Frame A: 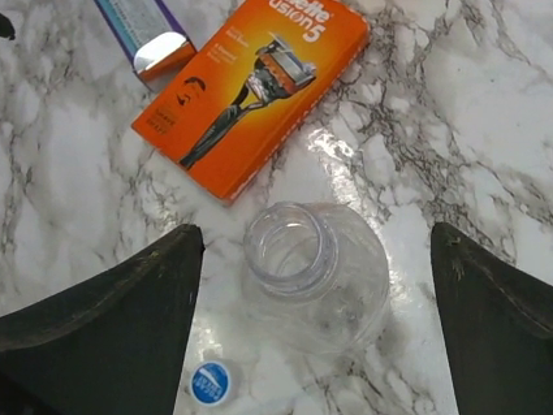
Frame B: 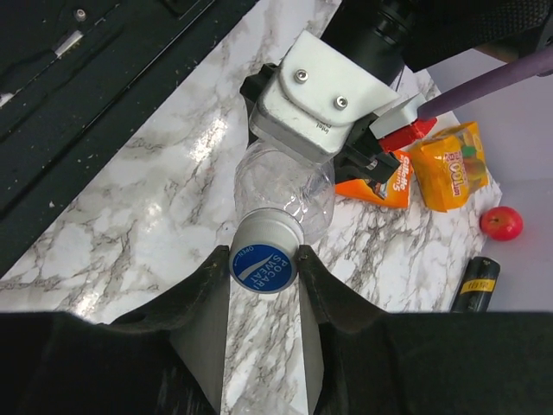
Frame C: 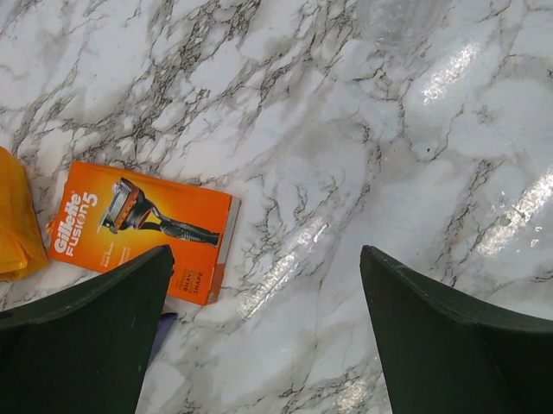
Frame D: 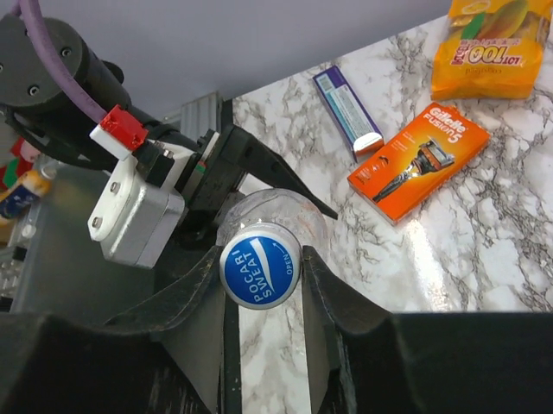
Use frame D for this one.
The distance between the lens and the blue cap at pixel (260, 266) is 121mm.
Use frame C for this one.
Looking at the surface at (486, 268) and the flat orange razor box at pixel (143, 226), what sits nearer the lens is the surface at (486, 268).
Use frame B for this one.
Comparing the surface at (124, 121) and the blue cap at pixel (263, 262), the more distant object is the surface at (124, 121).
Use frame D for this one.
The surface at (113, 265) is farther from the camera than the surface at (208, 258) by 525mm.
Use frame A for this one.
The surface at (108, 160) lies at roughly 426mm from the camera.
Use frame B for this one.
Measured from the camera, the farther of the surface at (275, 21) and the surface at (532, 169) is the surface at (532, 169).
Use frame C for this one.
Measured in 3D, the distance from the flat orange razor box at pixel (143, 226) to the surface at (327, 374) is 210mm.
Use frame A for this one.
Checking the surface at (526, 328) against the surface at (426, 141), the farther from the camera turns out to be the surface at (426, 141).
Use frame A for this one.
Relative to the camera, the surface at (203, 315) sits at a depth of 375mm.
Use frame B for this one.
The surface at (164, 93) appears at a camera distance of 400mm.
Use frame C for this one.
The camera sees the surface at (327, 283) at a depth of 290mm.
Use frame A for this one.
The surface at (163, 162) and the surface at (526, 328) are 369mm apart.
